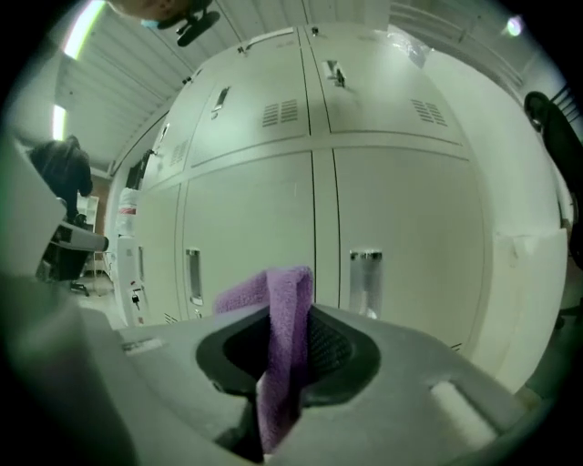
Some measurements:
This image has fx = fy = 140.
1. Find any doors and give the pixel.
401,210
